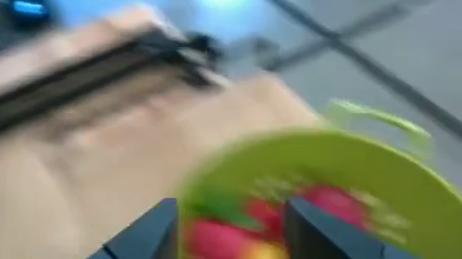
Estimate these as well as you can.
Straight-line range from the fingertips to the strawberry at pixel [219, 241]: 80 millimeters.
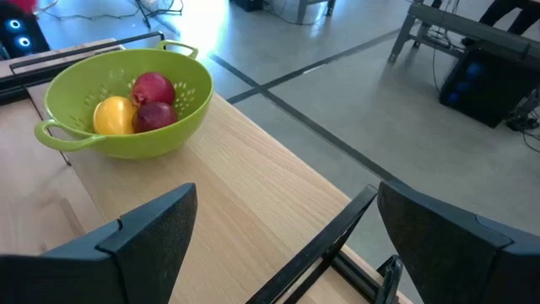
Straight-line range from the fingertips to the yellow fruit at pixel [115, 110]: 245 millimeters.
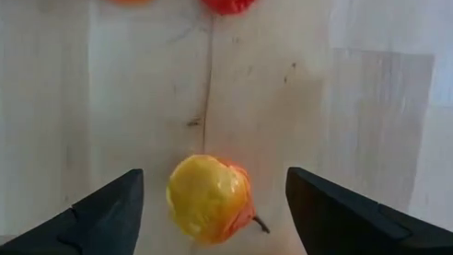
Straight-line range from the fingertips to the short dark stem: 28 millimeters.
